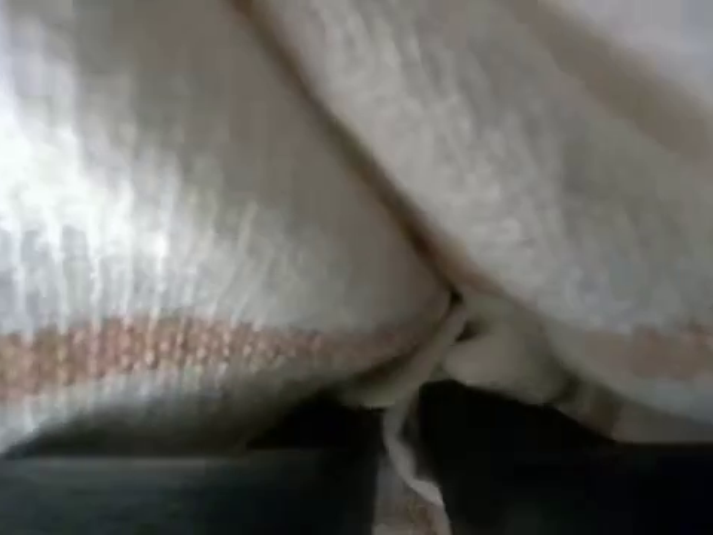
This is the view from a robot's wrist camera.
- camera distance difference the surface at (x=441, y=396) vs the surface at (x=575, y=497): 4 centimeters.
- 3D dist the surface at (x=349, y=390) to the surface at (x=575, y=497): 4 centimeters.
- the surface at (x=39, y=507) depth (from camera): 4 centimeters.
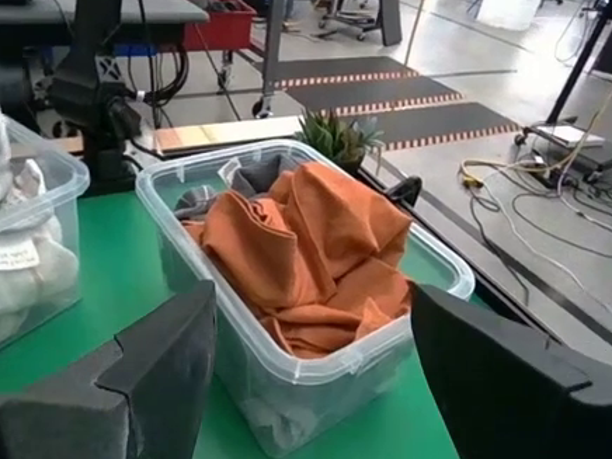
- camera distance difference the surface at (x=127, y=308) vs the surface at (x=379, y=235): 8 centimeters.
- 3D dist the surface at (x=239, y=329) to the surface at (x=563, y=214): 265 centimeters.
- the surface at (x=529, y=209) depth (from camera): 250 centimeters.
